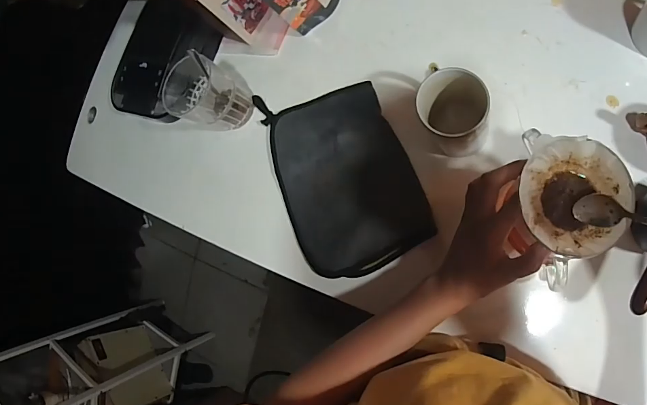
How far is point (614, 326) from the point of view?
0.378m

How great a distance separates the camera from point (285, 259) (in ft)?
1.755

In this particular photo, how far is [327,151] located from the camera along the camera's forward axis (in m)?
0.531

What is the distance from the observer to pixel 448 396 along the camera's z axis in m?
0.306

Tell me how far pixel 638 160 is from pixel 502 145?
0.561 ft

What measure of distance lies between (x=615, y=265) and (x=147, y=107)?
70.0cm

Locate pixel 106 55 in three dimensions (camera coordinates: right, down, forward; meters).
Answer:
(-0.470, -0.314, 0.754)

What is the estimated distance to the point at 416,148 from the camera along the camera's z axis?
492 mm

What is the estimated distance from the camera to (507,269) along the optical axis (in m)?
0.350

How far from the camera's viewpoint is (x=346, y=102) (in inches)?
20.92

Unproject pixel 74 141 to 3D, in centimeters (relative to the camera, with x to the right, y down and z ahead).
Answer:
(-54.4, -14.6, 78.0)

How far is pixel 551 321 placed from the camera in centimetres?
41.2

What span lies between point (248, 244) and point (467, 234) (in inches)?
11.66

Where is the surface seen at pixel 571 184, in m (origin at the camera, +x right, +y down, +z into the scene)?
(0.204, -0.020, 0.305)

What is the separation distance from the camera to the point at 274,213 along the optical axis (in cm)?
54.9
